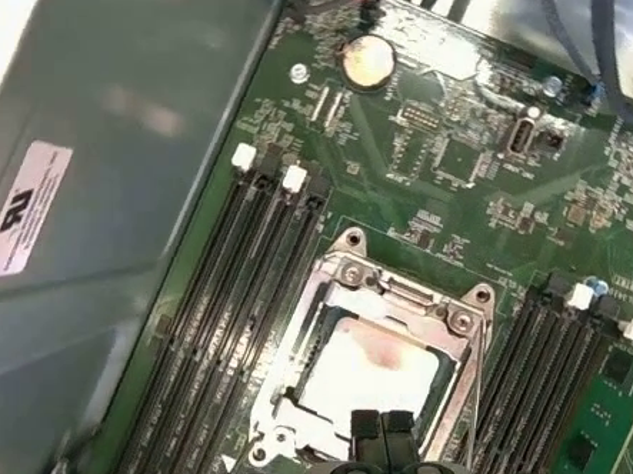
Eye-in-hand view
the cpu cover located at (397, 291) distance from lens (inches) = 8.6
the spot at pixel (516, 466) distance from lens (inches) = 8.7
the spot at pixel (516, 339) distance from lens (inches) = 8.5
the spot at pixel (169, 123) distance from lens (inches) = 6.8
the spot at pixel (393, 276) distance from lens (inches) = 8.6
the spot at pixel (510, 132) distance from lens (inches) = 8.6
